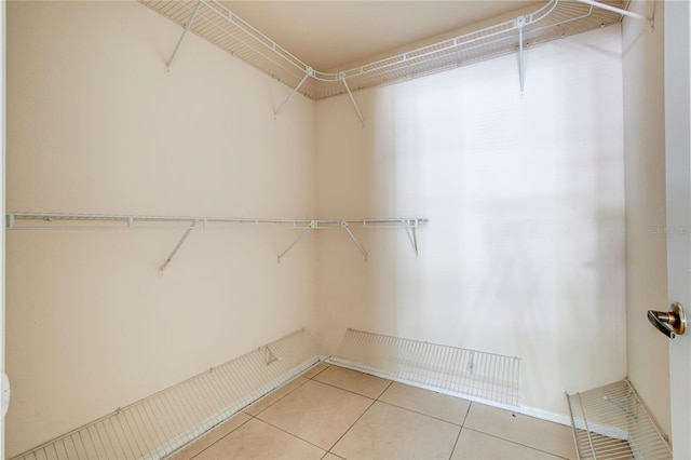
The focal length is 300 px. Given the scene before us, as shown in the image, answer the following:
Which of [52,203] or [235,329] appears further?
[235,329]

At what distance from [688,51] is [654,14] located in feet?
3.14

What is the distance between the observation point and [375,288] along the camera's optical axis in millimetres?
2406

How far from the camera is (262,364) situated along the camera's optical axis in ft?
6.98

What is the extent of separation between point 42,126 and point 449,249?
220 cm

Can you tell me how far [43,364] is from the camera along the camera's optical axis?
119cm

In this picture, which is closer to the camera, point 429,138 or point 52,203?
point 52,203

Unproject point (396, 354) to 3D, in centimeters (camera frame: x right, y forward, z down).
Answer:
(39, 231, 96)

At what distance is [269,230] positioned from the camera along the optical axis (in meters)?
2.23

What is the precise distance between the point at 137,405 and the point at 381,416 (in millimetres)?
1314

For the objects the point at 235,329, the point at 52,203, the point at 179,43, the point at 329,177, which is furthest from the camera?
the point at 329,177

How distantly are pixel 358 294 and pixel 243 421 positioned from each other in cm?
117

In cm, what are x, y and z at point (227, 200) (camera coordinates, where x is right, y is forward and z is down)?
(-75, 191, -19)

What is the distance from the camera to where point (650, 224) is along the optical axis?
1314 mm

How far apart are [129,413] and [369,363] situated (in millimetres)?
1579

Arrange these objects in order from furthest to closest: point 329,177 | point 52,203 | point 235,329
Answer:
point 329,177 → point 235,329 → point 52,203

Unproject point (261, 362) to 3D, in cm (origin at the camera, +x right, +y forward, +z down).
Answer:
(-59, 212, 93)

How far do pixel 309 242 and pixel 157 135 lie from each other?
1.39 m

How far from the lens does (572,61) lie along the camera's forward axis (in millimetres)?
1741

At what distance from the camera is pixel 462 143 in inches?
81.0

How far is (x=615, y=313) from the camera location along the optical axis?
1.66 meters

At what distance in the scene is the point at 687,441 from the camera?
631 mm

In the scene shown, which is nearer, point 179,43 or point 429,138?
point 179,43
